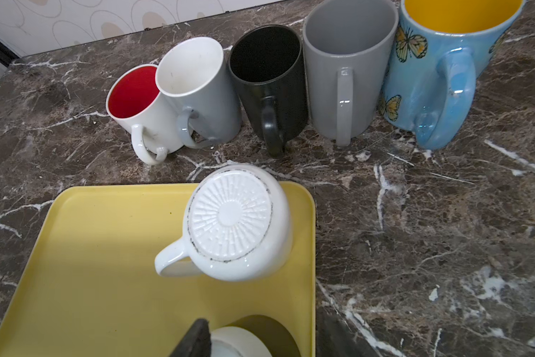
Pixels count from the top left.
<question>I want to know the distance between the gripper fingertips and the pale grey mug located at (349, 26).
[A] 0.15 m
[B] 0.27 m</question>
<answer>B</answer>
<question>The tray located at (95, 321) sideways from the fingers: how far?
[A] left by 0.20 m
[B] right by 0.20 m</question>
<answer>A</answer>
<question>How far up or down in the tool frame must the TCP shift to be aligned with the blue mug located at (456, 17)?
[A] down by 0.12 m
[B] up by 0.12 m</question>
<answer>B</answer>
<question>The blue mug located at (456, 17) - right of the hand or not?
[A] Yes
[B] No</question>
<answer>A</answer>
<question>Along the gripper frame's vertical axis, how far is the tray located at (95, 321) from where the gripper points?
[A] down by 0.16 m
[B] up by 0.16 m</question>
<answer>A</answer>
